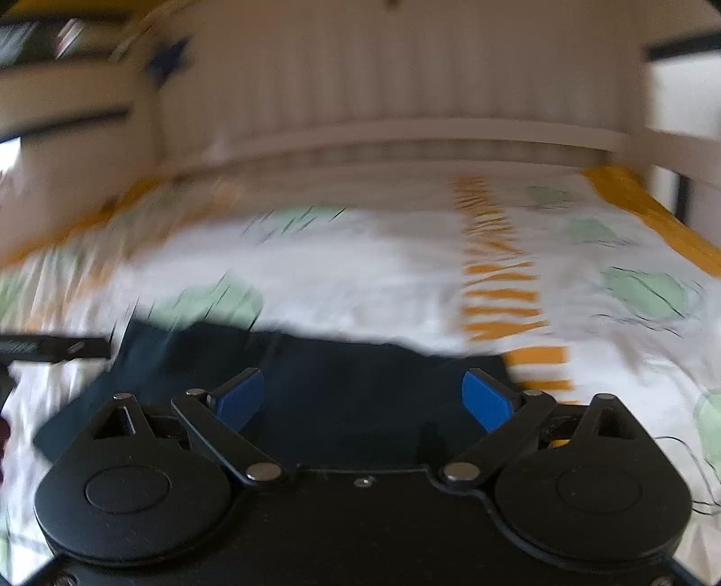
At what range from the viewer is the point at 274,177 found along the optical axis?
106.7cm

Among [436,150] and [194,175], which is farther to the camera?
[194,175]

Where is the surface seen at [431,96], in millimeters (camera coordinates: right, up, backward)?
(193, 607, -879)

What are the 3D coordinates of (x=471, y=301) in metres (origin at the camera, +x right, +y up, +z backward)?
(0.126, -0.008, -0.396)

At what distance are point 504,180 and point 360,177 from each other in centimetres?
42.4

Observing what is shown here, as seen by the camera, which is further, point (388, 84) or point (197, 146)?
point (197, 146)

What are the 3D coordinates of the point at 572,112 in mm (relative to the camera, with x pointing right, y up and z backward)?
(631, 561, -773)

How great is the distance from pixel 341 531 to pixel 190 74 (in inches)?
59.00

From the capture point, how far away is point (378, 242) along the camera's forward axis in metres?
0.567

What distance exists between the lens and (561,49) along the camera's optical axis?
682 millimetres

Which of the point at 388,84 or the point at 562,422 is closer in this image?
the point at 562,422

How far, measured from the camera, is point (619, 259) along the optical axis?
42.5 cm

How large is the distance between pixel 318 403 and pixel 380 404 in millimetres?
50

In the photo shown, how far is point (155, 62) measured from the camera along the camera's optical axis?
37.25 inches

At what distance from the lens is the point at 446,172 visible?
0.909 metres

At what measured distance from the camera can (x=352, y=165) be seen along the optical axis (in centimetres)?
98.4

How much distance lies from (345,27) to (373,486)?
118.5 cm

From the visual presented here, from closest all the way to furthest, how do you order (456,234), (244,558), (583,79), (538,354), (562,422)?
1. (244,558)
2. (562,422)
3. (538,354)
4. (456,234)
5. (583,79)

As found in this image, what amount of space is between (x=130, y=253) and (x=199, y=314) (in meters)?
0.471

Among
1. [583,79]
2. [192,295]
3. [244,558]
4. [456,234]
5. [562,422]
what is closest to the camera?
[244,558]

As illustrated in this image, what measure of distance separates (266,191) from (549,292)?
91.0cm

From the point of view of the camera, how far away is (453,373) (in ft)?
0.894

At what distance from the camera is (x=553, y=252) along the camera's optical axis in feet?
1.569
